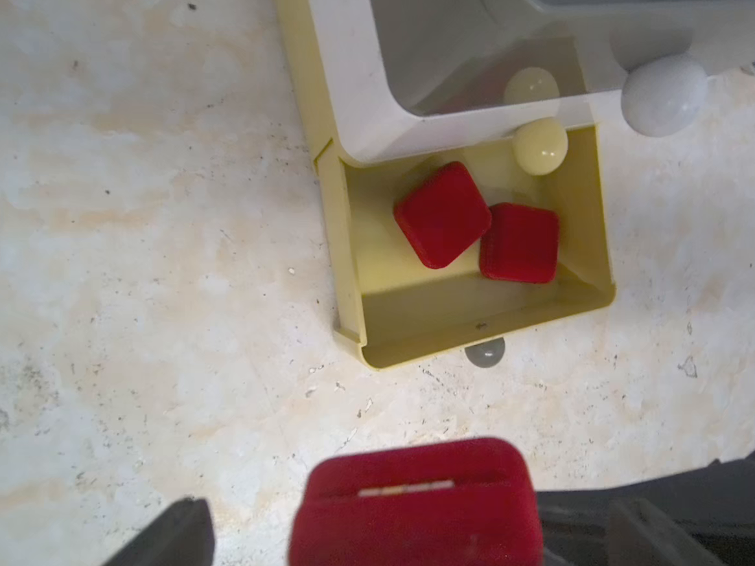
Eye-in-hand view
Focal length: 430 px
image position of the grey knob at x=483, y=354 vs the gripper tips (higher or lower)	higher
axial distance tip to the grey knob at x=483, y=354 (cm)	19.6
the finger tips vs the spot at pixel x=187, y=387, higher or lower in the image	lower
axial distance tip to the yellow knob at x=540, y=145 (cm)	16.0
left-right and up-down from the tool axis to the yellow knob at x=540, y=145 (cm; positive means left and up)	-7.3, 4.0
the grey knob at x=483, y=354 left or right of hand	right
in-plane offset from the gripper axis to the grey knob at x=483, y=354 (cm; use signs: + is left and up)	-6.5, -11.1
